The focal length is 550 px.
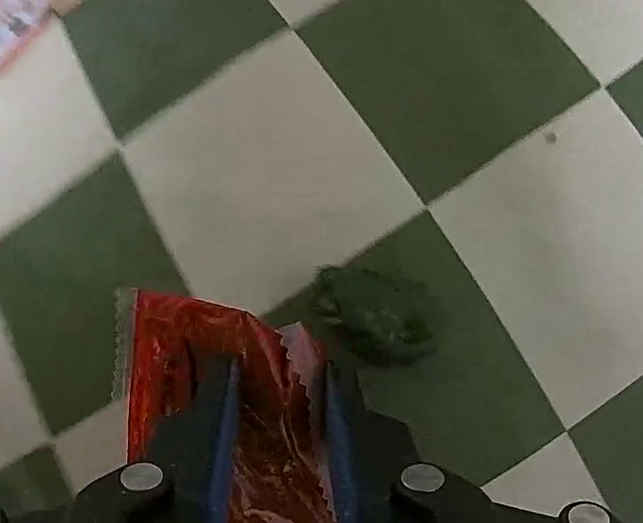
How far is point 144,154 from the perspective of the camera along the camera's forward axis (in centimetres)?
19.2

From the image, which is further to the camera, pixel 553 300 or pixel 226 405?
pixel 553 300

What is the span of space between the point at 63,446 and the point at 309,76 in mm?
167

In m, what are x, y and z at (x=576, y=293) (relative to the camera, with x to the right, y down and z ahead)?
(0.080, 0.011, 0.158)

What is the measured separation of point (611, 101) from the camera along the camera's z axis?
0.537ft

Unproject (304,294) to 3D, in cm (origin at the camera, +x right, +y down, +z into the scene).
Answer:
(-0.5, 1.1, 17.6)

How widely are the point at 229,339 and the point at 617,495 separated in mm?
133

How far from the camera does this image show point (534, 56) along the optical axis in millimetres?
171

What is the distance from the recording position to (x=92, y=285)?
0.630 feet

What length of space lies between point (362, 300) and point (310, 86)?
0.076 m

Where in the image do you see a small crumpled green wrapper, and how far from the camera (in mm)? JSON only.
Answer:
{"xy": [378, 313], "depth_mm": 168}

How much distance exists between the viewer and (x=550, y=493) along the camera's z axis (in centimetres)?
14.9

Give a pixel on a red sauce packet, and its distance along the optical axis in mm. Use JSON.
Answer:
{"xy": [213, 340], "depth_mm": 113}

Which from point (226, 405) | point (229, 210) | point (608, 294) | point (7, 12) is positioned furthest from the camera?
point (7, 12)

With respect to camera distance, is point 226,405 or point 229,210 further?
point 229,210

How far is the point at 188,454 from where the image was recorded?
3.24 inches

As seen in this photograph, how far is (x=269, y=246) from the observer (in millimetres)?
180

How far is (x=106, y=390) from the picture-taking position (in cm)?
18.8
